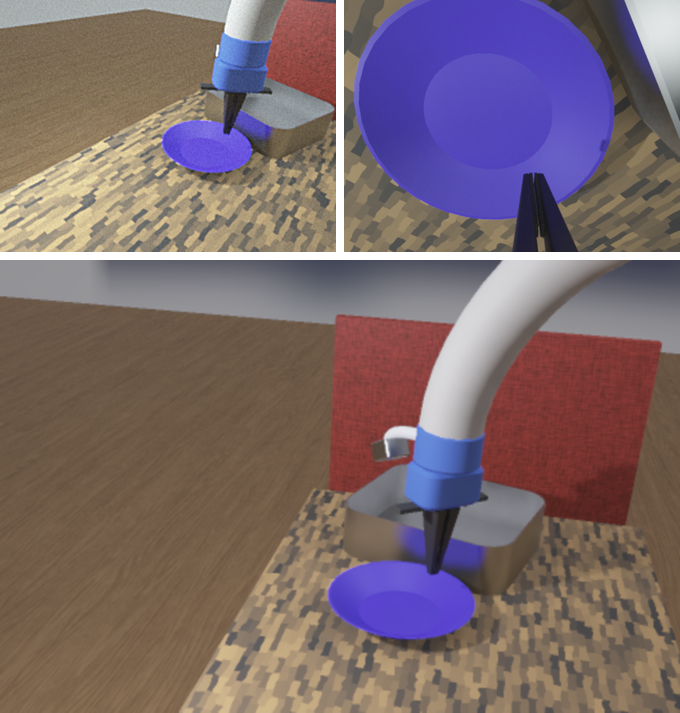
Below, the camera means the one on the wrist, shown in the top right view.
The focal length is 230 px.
Input: What is the direct line distance between the plate near (482, 102) and the point at (588, 204)? [millimeters]
Output: ~141 millimetres.
Input: What's the depth to the plate near (482, 102)? [millimeters]
Output: ~172 millimetres.
Input: Find the real distance, not the image one, between the point at (457, 113) and the point at (647, 250). [millimeters]
Output: ~246 millimetres.
